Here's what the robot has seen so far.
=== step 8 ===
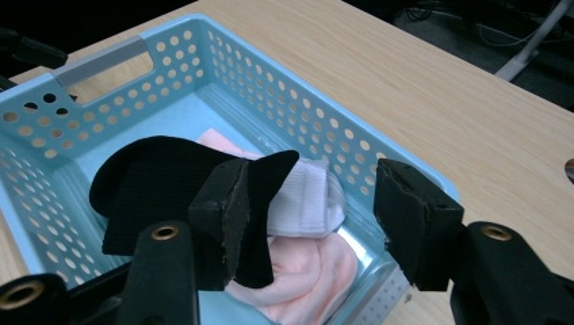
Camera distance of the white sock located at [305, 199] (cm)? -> 23.7 cm
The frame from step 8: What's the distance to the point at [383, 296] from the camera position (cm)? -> 15.0 cm
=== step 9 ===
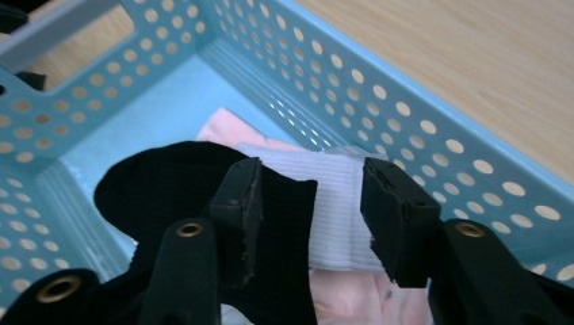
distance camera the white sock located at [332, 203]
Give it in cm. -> 17.6 cm
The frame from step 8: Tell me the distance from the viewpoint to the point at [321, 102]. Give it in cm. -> 22.9 cm
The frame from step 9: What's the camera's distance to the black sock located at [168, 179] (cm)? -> 18.3 cm
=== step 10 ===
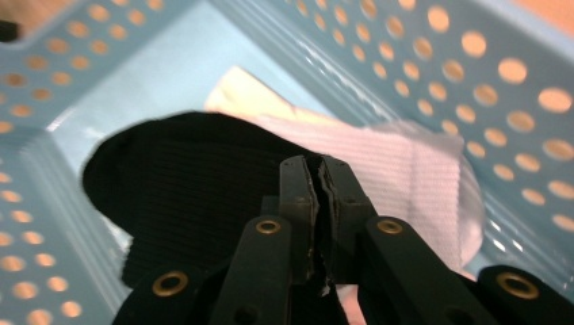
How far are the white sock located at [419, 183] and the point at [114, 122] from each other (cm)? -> 18.4 cm
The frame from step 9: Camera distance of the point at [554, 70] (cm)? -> 22.9 cm
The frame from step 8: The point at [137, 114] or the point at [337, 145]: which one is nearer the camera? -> The point at [337, 145]
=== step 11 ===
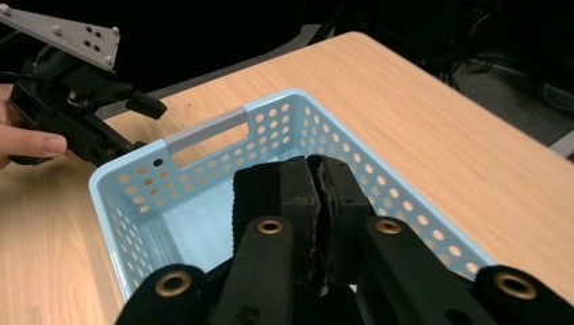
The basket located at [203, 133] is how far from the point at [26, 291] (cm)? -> 20.6 cm
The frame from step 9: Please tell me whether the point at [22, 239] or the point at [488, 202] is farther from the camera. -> The point at [22, 239]
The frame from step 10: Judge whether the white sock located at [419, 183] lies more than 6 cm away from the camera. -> Yep
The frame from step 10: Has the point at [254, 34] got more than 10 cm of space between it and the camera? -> Yep
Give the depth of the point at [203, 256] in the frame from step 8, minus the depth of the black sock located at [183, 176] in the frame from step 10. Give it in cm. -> -6.8 cm
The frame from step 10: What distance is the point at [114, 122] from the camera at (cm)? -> 19.0 cm
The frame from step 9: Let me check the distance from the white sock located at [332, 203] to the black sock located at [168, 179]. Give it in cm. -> 10.2 cm
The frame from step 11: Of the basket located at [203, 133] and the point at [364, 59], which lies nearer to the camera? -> The basket located at [203, 133]
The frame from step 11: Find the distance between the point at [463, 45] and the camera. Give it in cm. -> 150.8 cm
